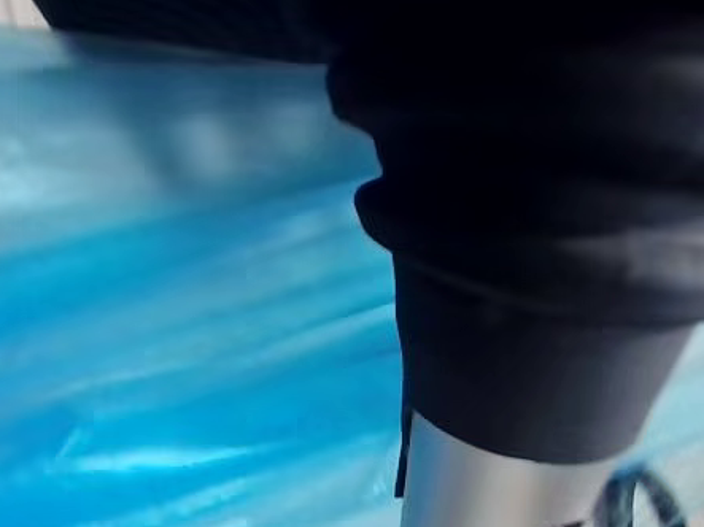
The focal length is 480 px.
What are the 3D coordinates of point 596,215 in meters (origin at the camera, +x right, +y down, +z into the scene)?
(0.057, -0.011, 0.112)

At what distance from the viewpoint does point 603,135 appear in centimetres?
9.7

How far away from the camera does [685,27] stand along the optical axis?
0.274 feet

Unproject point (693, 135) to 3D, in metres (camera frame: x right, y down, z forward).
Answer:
(0.069, -0.026, 0.098)

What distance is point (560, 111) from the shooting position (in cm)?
9.6

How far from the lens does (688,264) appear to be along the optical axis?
0.429 ft

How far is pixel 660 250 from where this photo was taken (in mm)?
127

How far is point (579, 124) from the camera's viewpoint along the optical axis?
0.316 ft

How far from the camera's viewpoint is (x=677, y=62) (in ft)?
0.285

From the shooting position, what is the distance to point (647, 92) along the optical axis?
0.089 m

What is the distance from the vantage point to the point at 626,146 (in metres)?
0.098

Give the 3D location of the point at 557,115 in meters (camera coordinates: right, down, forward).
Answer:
(0.040, -0.029, 0.097)
